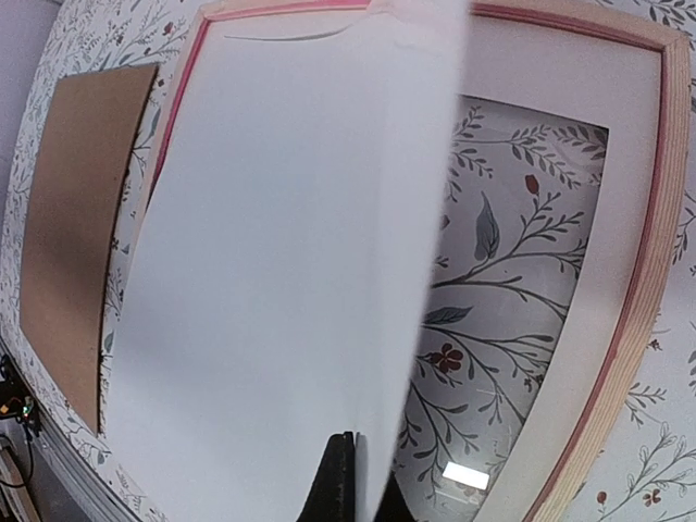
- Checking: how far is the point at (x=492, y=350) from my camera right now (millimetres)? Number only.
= 170
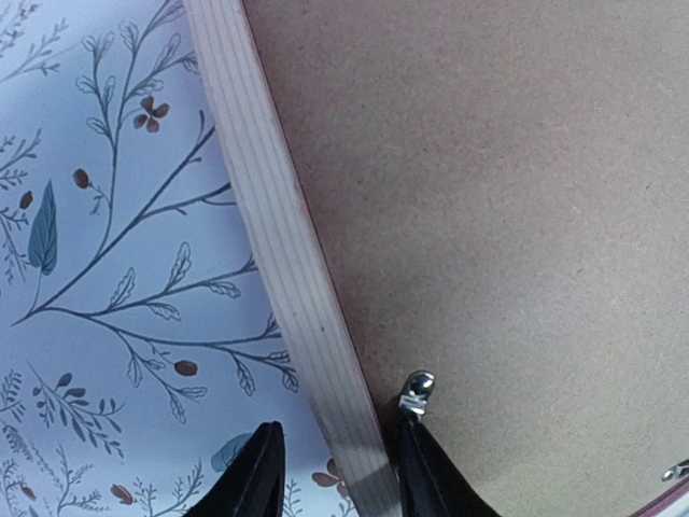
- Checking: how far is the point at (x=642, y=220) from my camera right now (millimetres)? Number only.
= 93
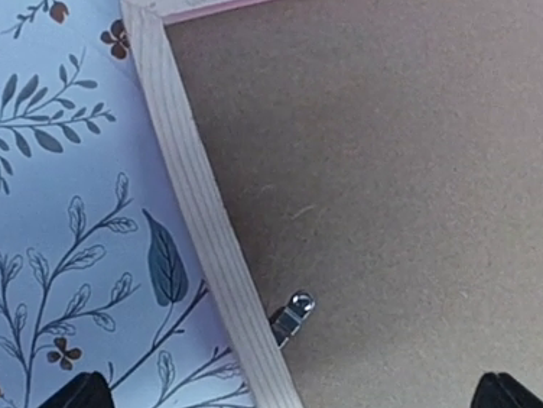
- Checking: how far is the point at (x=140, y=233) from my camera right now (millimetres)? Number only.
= 177
